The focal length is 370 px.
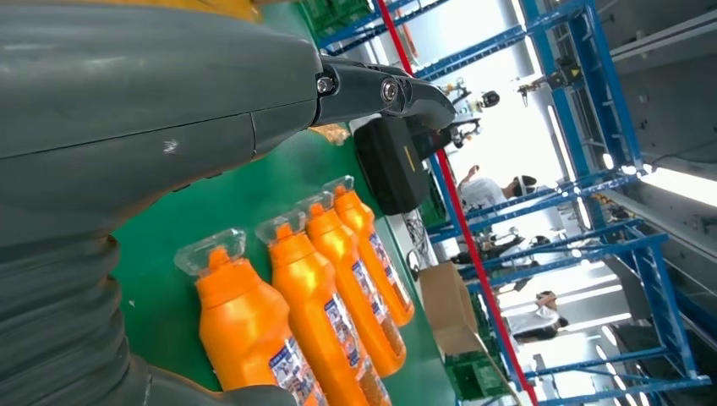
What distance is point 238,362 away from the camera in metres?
0.278

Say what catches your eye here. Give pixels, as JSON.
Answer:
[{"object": "bottle caps", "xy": [211, 254]}]
